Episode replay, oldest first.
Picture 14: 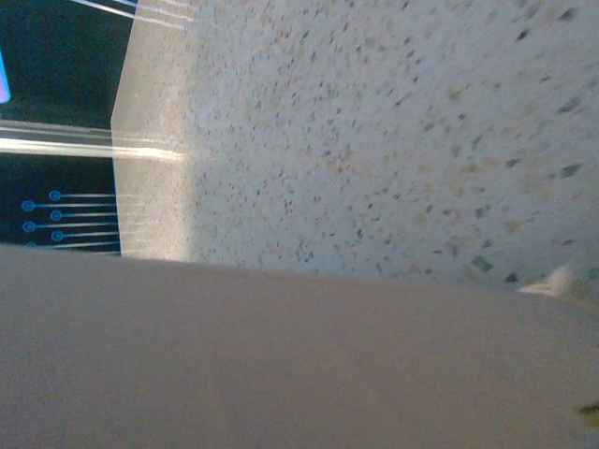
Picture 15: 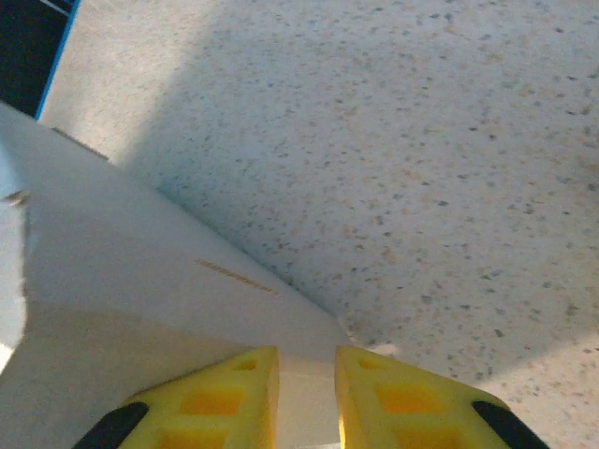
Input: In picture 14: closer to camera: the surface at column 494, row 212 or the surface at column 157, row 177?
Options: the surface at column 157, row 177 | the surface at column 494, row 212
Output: the surface at column 494, row 212
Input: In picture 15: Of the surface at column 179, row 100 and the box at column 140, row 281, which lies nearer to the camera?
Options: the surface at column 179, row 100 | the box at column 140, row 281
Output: the box at column 140, row 281
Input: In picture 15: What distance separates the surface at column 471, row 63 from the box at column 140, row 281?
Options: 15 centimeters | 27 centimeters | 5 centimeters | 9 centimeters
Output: 15 centimeters
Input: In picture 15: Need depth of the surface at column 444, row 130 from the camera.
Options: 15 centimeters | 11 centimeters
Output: 15 centimeters
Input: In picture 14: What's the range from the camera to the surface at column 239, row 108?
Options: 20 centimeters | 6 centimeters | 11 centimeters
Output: 20 centimeters
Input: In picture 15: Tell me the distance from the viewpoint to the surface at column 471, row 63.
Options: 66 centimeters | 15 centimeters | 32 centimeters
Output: 15 centimeters
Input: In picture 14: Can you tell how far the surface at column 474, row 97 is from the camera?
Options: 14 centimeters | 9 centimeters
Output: 9 centimeters
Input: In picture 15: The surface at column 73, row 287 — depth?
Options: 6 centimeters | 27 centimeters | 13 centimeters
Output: 6 centimeters
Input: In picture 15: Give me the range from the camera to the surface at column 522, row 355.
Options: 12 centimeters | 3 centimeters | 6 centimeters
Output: 12 centimeters
